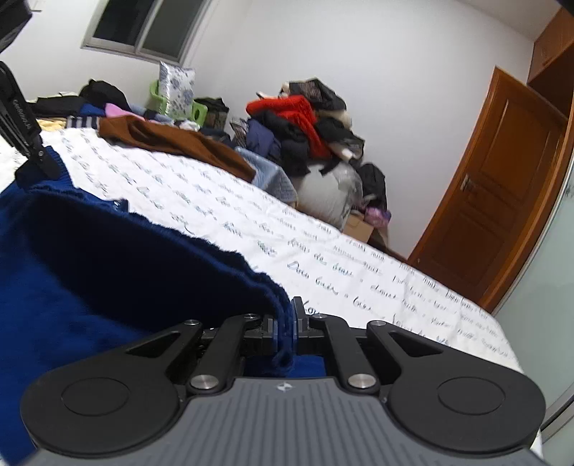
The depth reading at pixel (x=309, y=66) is 2.06 m.
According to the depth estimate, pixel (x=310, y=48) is 2.00 m from the camera.
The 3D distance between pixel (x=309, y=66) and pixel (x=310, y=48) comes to 0.21 m.
